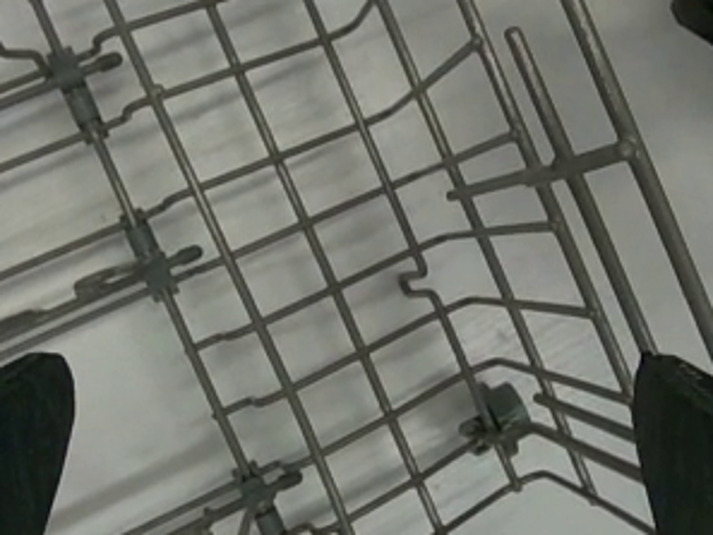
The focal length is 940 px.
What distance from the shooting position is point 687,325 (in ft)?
1.511

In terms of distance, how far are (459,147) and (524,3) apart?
76mm

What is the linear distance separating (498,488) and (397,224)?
13.4 centimetres

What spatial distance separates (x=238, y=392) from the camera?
409 millimetres

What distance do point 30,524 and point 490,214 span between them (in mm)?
329

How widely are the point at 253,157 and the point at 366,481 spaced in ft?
0.507

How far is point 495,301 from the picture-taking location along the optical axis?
39.2cm

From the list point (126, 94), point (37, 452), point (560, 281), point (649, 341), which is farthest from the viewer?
point (560, 281)

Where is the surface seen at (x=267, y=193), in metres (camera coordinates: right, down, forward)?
(-0.039, -0.033, 0.418)

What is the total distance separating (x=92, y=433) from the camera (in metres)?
0.397

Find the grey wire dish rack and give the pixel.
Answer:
(159,257)

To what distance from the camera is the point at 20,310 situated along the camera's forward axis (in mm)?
391

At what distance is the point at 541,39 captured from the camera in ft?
1.457

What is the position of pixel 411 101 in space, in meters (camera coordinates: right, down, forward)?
(0.026, -0.076, 0.432)

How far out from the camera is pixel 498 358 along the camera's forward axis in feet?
1.452

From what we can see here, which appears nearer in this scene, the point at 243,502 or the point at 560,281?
the point at 243,502

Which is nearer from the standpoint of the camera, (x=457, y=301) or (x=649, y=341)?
(x=649, y=341)

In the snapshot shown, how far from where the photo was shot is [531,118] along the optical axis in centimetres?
44.2
